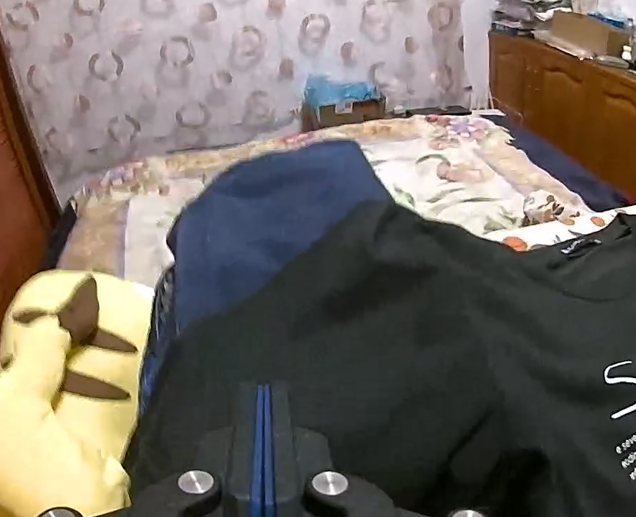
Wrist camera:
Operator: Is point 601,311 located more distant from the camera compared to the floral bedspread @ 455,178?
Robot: nope
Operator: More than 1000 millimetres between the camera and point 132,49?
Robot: yep
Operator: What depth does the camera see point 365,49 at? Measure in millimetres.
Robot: 1968
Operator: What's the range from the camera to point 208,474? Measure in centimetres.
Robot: 7.2
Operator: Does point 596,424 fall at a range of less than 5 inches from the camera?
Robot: nope
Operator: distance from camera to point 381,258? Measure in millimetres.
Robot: 227
